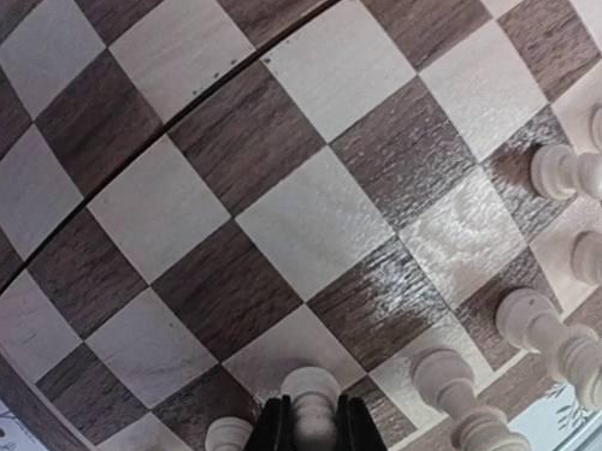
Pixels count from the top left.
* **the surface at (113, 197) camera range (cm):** 10.2
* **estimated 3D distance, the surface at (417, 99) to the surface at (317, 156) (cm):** 3.1
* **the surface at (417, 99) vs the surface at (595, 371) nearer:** surface at (595, 371)
